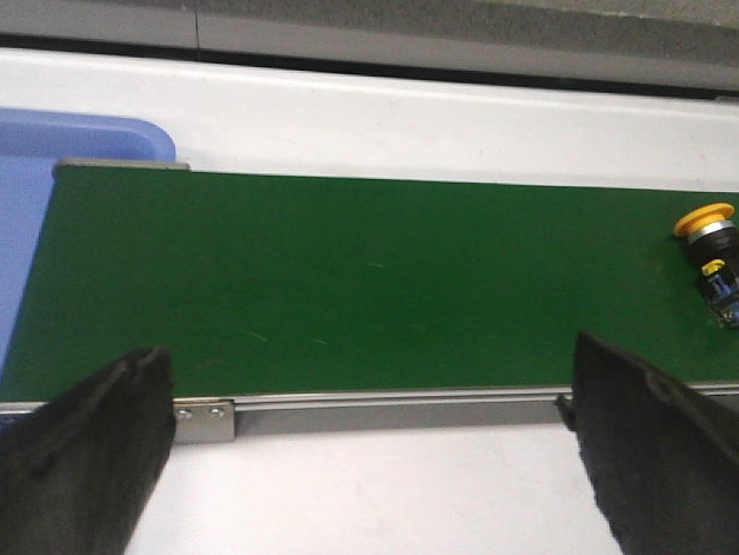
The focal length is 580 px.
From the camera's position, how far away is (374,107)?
515 mm

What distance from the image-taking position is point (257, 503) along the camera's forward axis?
1.053 ft

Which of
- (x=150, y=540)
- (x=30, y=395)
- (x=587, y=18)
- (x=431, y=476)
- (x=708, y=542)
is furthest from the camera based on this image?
(x=587, y=18)

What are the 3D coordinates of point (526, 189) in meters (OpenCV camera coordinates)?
(0.111, -0.062, 0.405)

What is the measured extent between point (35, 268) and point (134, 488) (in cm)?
27.6

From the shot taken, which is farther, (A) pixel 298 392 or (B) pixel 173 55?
(B) pixel 173 55

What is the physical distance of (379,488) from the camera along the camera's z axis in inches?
13.24

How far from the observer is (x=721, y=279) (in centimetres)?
36.8

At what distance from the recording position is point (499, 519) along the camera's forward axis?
33.8 cm

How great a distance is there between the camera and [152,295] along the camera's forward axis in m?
0.315

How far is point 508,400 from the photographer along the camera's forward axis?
330 mm

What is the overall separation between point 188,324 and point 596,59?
0.466 meters

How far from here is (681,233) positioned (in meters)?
0.395

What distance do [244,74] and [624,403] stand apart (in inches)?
19.32

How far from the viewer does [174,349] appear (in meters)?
0.301

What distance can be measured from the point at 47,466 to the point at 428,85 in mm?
526

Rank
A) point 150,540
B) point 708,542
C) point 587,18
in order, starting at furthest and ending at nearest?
point 587,18 > point 150,540 > point 708,542

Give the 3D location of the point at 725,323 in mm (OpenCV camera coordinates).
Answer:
(223, 28, 365)

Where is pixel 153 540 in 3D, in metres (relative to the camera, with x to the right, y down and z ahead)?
(-0.110, 0.134, 0.304)

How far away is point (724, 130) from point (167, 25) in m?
0.533

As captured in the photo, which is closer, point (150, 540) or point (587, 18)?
point (150, 540)

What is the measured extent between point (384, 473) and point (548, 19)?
40.7 cm
